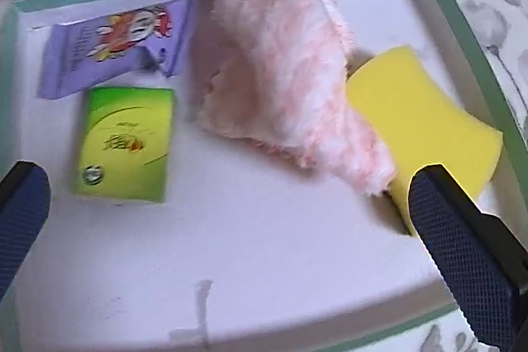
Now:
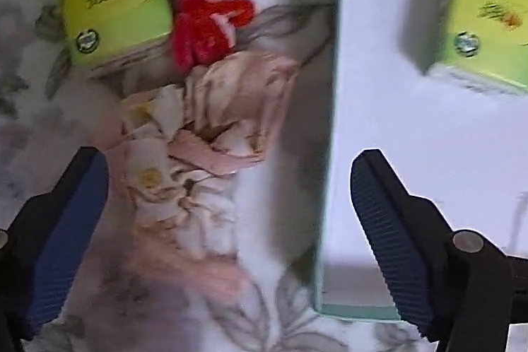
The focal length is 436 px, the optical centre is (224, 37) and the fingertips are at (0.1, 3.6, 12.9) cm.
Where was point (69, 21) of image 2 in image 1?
out of view
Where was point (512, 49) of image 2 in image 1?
[135, 170]
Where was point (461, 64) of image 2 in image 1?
[93, 192]
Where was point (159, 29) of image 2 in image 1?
out of view
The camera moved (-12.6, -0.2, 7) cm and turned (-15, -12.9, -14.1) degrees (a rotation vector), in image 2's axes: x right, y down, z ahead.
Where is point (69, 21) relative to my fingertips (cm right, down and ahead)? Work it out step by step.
Same point in image 1: out of view, so can't triangulate
Depth ≈ 18.3 cm
Right of the camera ≈ -6.8 cm
Down from the camera ≈ -0.7 cm
From the fingertips = (right, down, depth) - fingertips = (-6.8, -0.7, 18.3) - (0.1, 3.6, 12.9) = (-6.9, -4.3, 5.4) cm
Would closing now pinch that exact spot? no
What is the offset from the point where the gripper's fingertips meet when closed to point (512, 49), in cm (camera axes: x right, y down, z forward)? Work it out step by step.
Same point in image 1: (135, 170)
Lens distortion: too large to triangulate
Depth ≈ 15.7 cm
Right of the camera ≈ 12.3 cm
Down from the camera ≈ 0.5 cm
From the fingertips = (right, down, depth) - fingertips = (12.3, 0.5, 15.7) - (0.1, 3.6, 12.9) = (12.2, -3.1, 2.8) cm
Would closing now pinch that exact spot? no
